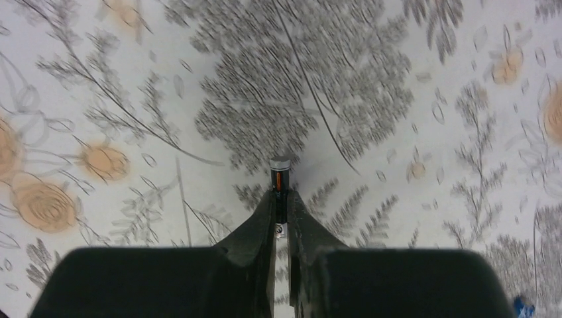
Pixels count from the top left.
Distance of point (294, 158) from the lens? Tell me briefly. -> Around 14.7 cm.
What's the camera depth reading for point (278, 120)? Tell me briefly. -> Looks like 14.0 cm.
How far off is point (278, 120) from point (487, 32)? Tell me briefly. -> Roughly 11.0 cm in a straight line.
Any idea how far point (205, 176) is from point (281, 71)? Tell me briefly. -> Somewhere around 6.3 cm.
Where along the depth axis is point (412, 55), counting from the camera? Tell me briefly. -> Somewhere near 13.7 cm.
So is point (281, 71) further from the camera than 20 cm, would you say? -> no
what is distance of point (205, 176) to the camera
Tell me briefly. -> 14.5 cm from the camera.
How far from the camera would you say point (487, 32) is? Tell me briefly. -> Close to 13.7 cm.
